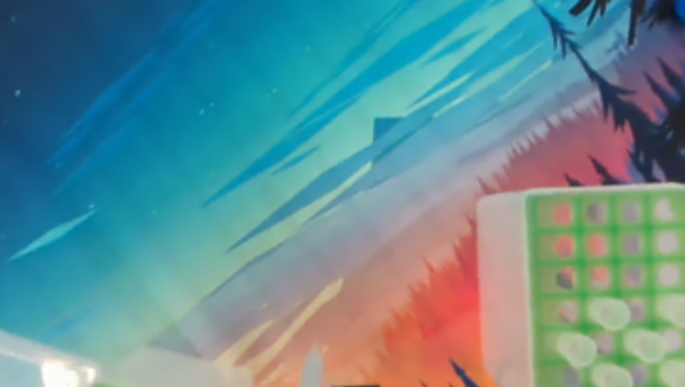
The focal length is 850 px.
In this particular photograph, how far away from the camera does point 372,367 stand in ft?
1.890

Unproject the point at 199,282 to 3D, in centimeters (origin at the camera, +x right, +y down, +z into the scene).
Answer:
(-9.6, 6.0, 56.7)

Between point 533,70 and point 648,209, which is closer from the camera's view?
point 648,209

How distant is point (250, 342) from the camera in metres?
0.570

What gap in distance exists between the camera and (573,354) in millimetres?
440

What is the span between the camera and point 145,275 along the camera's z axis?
0.564 meters

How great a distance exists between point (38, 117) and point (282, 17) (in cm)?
17.6

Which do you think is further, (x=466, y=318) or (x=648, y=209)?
(x=466, y=318)

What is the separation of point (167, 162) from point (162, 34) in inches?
3.38

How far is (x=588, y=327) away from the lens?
44.5 cm

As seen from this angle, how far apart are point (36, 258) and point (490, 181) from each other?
30.9 centimetres

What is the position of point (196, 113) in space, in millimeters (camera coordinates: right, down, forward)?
(-99, -54, 567)

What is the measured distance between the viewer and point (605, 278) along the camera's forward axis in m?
0.447

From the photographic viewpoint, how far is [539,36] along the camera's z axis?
1.914 ft

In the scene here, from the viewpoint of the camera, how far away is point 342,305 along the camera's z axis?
575 millimetres

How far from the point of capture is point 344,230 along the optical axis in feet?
1.885

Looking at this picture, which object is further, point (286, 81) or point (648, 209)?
point (286, 81)

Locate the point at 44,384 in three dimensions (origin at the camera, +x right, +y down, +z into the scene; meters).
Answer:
(-0.197, 0.126, 0.557)

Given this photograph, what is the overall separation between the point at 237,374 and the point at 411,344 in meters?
0.119

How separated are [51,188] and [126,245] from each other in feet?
0.204

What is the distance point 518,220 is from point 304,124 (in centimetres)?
17.3
